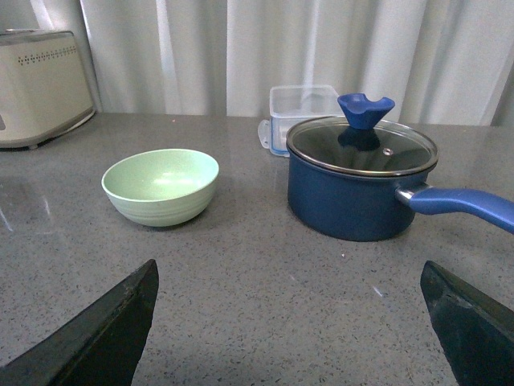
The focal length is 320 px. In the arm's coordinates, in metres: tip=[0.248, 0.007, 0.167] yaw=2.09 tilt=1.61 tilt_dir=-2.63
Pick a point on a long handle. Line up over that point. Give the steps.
Long handle: at (427, 200)
Going straight down, the gripper lands: below the image
Offset right in the image ~ 0.141 m
Offset up in the image ~ 0.170 m
Image right, in the arm's axes = (cos(yaw), sin(yaw)) = (cos(2.09), sin(2.09)) = (-0.496, 0.868)
Image up, in the arm's axes = (-sin(yaw), cos(yaw)) = (-0.868, -0.496)
Move = offset right * image right + offset up * image up = 0.141 * (-0.496, 0.868) + 0.170 * (-0.868, -0.496) = (-0.217, 0.038) m
New position = tip + move = (0.248, 0.007) + (-0.217, 0.038) = (0.031, 0.045) m
Length of the move = sqrt((-0.217)**2 + 0.038**2) = 0.220 m
Lined up before moving (within 0.02 m)? 0.220 >= 0.02, so no
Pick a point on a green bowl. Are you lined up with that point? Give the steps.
Green bowl: at (159, 188)
Going straight down, the gripper lands: below the image
Offset right in the image ~ -0.144 m
Offset up in the image ~ 0.308 m
Image right, in the arm's axes = (cos(yaw), sin(yaw)) = (cos(2.09), sin(2.09)) = (-0.496, 0.868)
Image up, in the arm's axes = (-sin(yaw), cos(yaw)) = (-0.868, -0.496)
Move = offset right * image right + offset up * image up = -0.144 * (-0.496, 0.868) + 0.308 * (-0.868, -0.496) = (-0.196, -0.278) m
New position = tip + move = (0.248, 0.007) + (-0.196, -0.278) = (0.052, -0.271) m
Length of the move = sqrt((-0.196)**2 + (-0.278)**2) = 0.340 m
Lined up (within 0.02 m)? 0.340 >= 0.02, so no
